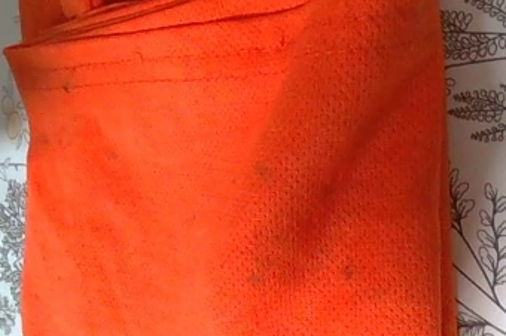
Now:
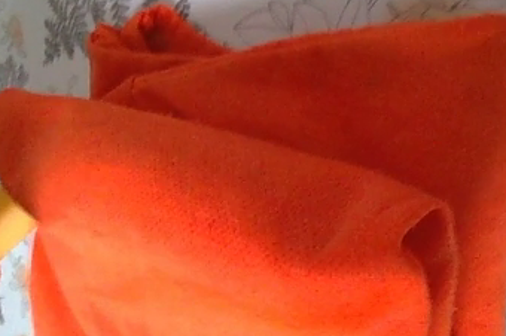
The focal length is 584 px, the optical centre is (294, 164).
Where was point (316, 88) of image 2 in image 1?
out of view
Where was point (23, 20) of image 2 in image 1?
out of view
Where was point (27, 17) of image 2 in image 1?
out of view
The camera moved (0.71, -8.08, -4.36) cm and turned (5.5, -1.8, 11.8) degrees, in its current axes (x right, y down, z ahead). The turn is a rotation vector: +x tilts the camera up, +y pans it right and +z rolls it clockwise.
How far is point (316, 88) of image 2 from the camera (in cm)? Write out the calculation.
In image 1: out of view, so can't triangulate
Depth ≈ 17.7 cm
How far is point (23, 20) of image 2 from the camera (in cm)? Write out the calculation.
In image 1: out of view, so can't triangulate
Depth ≈ 29.5 cm
